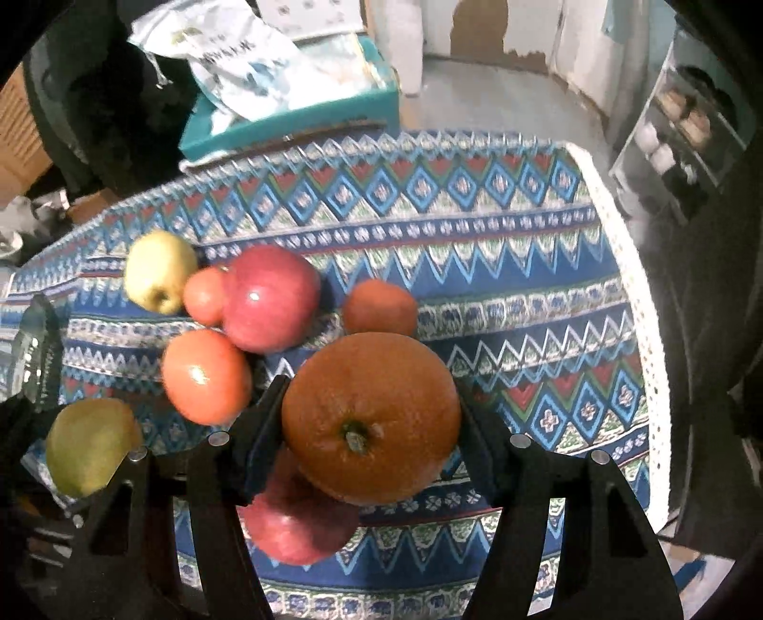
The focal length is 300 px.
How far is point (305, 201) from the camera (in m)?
0.248
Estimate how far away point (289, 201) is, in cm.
24.9
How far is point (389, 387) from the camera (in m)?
0.079
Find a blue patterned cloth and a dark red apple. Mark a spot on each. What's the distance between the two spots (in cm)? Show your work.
Blue patterned cloth: at (489, 227), depth ~ 22.6 cm
Dark red apple: at (271, 285), depth ~ 16.1 cm
Offset in the image plane ~ 16.6 cm
Depth offset = 22.6 - 16.1 = 6.5 cm
Straight-line distance = sqrt(offset in the image plane**2 + depth offset**2) = sqrt(16.6**2 + 6.5**2) = 17.8 cm
